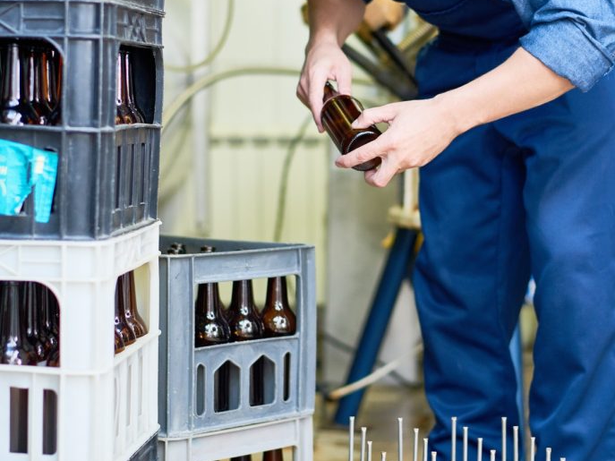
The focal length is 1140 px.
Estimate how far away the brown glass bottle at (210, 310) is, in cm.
175.8
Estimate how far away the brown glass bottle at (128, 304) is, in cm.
155.1
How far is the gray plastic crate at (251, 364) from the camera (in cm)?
168.9
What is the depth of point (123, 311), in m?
1.52
